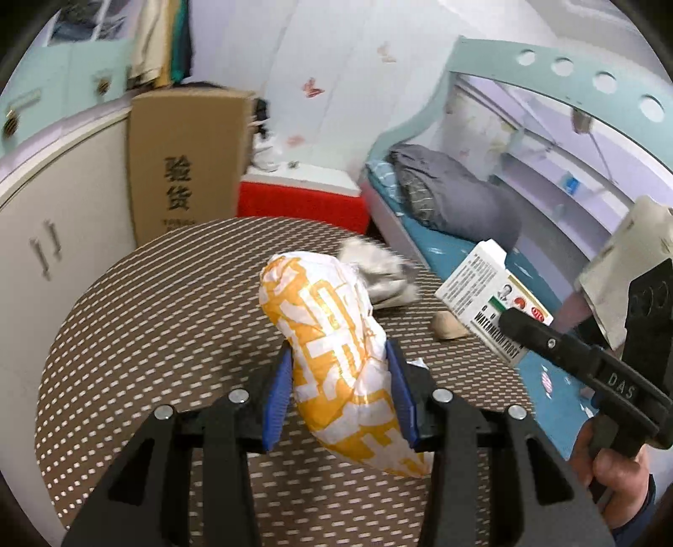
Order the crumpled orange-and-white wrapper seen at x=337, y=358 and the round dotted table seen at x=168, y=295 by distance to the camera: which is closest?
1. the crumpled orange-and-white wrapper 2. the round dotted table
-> 1
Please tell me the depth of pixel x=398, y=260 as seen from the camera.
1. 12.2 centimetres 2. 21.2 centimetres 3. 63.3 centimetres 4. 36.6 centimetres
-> 4
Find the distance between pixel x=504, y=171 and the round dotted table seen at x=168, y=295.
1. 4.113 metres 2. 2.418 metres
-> 2
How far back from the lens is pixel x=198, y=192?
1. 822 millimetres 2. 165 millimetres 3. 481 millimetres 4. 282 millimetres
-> 1
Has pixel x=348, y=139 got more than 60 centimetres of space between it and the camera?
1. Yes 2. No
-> 1
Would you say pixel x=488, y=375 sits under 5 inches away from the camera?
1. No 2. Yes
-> 1
